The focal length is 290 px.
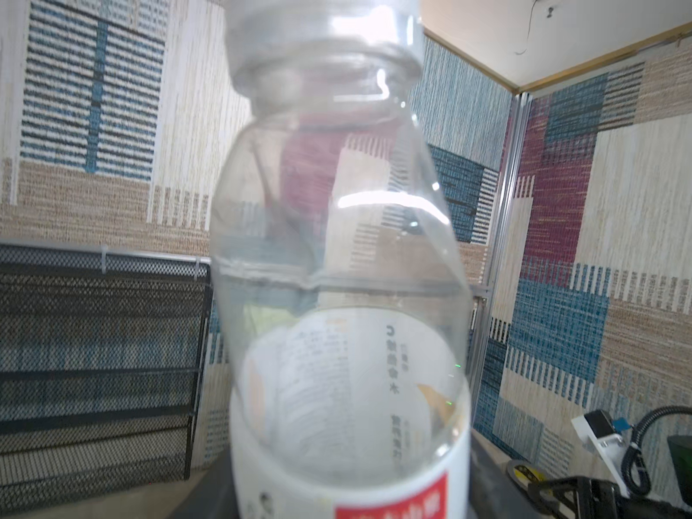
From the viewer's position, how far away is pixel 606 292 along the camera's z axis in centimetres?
64.6

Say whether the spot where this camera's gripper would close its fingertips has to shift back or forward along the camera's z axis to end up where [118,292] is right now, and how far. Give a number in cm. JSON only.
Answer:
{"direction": "forward", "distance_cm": 38.9}

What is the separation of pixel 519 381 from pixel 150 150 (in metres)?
1.002

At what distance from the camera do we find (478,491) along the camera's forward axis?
0.070 meters

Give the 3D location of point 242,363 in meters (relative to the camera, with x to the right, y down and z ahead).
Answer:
(-0.025, 0.023, 0.071)

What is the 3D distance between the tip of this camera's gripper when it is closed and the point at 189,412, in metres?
0.595

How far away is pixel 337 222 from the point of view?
0.094 meters

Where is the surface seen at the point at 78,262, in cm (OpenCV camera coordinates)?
(-40.3, 0.3, 44.9)

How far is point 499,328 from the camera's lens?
2.880 feet

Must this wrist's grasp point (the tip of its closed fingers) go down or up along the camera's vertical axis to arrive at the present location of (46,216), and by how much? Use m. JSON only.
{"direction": "up", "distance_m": 0.110}

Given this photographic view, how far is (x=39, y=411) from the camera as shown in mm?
484

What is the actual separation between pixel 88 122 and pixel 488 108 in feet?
2.934

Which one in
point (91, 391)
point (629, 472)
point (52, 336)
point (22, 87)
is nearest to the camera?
point (629, 472)

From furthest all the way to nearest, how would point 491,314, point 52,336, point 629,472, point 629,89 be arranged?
point 491,314
point 629,89
point 52,336
point 629,472

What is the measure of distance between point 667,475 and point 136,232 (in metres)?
1.058

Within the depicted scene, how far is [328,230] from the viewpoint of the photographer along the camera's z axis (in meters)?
0.090

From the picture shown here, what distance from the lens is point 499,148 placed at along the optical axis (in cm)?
84.9

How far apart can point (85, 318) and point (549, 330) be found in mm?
996

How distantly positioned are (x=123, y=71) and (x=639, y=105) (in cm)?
100.1

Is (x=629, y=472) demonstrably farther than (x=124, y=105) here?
No

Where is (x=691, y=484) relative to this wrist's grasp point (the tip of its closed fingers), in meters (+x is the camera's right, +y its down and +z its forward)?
(0.371, 0.177, 0.216)

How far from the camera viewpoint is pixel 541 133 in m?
0.797

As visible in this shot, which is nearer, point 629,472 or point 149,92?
point 629,472

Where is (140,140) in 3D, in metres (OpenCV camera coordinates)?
(-0.336, -0.183, 0.480)

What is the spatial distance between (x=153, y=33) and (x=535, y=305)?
0.995 m

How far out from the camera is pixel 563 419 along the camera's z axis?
708 millimetres

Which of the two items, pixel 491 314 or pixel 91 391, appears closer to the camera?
pixel 91 391
